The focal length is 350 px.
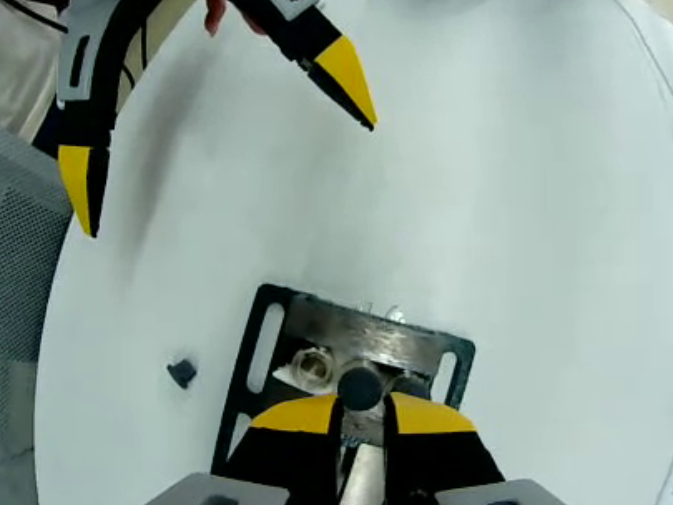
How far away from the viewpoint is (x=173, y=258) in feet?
0.729

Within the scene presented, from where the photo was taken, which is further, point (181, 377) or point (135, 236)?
point (135, 236)

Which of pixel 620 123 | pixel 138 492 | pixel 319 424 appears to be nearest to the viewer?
pixel 319 424

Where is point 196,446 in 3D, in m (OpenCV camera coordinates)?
(-0.094, 0.130, 0.197)

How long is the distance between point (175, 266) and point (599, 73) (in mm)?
403

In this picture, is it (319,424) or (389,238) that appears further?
(389,238)

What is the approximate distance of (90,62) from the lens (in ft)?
0.381

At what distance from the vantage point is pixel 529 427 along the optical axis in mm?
188

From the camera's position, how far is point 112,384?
0.679ft

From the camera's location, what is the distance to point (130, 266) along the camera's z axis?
223 mm

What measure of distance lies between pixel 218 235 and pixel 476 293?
0.556 feet

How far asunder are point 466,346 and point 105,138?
23.1 cm

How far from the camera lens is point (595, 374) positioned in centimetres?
19.0

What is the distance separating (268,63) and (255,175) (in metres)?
0.099

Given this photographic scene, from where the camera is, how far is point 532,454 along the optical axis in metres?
0.184

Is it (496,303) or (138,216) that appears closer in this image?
(496,303)

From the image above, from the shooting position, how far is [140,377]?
0.681 feet

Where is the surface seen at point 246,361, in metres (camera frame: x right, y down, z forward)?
(-0.055, 0.067, 0.203)

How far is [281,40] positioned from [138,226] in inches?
6.59

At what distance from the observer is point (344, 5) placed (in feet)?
0.849

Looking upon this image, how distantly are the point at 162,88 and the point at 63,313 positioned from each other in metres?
0.204

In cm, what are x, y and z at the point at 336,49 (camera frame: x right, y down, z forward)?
(-0.1, -9.6, 14.7)

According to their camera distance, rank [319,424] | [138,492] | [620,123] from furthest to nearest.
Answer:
[620,123]
[138,492]
[319,424]
